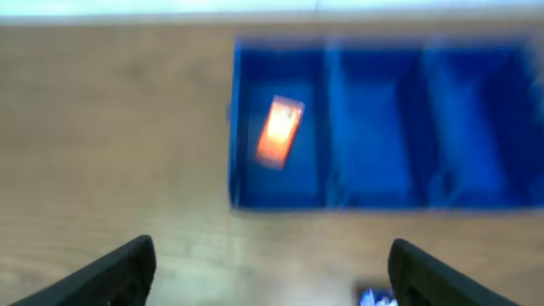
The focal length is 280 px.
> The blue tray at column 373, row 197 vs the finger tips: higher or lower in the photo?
Higher.
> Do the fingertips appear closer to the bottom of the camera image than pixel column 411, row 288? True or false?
False.
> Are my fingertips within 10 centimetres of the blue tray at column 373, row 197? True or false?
False.
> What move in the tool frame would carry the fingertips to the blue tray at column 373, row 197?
Right 10.3 centimetres, down 9.8 centimetres, forward 17.7 centimetres.
